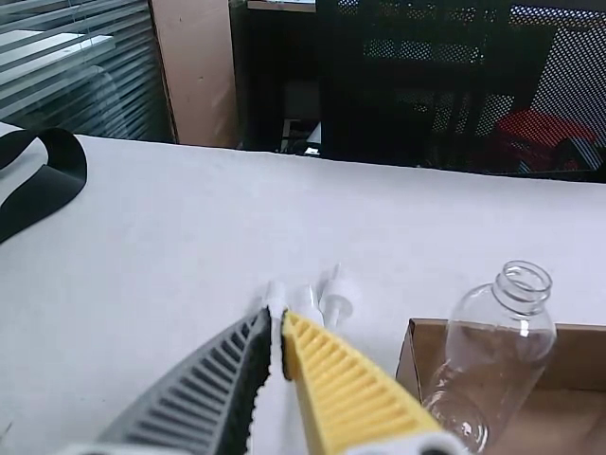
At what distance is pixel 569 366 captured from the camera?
24.5 cm

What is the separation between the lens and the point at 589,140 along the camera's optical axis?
0.69 m

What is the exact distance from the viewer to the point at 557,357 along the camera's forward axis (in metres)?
0.24

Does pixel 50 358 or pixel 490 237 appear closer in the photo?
pixel 50 358

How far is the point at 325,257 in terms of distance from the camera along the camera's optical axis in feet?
1.19

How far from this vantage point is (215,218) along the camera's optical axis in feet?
1.34

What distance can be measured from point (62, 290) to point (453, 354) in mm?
287

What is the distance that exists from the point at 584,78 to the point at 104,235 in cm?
67.4

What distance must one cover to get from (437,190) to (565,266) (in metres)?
0.14

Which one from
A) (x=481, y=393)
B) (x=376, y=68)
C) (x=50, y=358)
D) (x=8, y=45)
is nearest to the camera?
(x=481, y=393)

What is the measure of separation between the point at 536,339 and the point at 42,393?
0.901ft

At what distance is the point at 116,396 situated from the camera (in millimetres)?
260

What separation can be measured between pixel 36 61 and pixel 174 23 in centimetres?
47.5

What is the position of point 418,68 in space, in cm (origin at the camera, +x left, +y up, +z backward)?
(-17.7, 24.8, -66.0)

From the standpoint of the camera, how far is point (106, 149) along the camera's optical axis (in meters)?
0.53

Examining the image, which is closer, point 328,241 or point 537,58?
point 328,241

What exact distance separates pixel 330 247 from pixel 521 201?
0.20 meters

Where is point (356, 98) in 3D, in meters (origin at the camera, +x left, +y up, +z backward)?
(-0.089, 0.221, -0.717)

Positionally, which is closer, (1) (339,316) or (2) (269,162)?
(1) (339,316)

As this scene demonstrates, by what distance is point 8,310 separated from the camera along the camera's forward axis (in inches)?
12.39

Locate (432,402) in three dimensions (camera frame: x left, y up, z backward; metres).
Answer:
(-0.066, -0.088, -0.220)

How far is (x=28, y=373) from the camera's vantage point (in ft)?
0.89

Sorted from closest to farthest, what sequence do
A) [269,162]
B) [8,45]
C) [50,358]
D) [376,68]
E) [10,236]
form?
[50,358], [10,236], [269,162], [376,68], [8,45]
